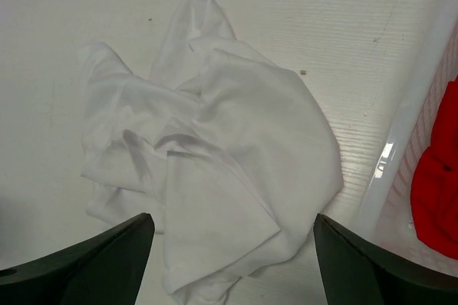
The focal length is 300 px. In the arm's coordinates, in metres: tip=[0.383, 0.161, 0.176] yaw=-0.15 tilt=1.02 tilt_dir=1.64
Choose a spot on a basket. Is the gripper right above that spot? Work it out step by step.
Basket: at (399, 153)
Going straight down, the gripper lands at: (286, 219)
Offset right in the image: about 0.085 m
Offset up in the image: about 0.041 m
Image right, in the arm's axes = (cos(yaw), sin(yaw)) = (cos(-0.15), sin(-0.15)) = (0.989, -0.149)
Image up, in the arm's axes = (-sin(yaw), cos(yaw)) = (0.149, 0.989)
Move = offset right * image right + offset up * image up = 0.085 * (0.989, -0.149) + 0.041 * (0.149, 0.989) = (0.090, 0.028) m
New position = tip + move = (0.383, 0.161) + (0.090, 0.028) = (0.473, 0.189) m
Length of the move = sqrt(0.090^2 + 0.028^2) = 0.094 m
Lined up (within 0.02 m)? 0.094 >= 0.02, so no
